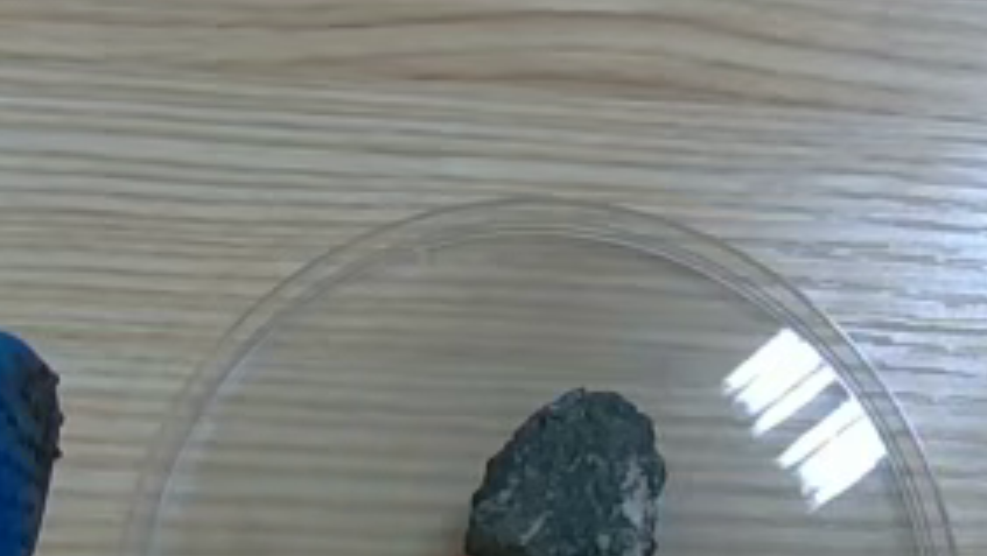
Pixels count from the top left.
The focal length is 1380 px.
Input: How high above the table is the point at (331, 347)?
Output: roughly 0.0 inches
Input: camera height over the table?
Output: roughly 6.5 inches
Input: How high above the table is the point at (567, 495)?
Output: roughly 0.7 inches
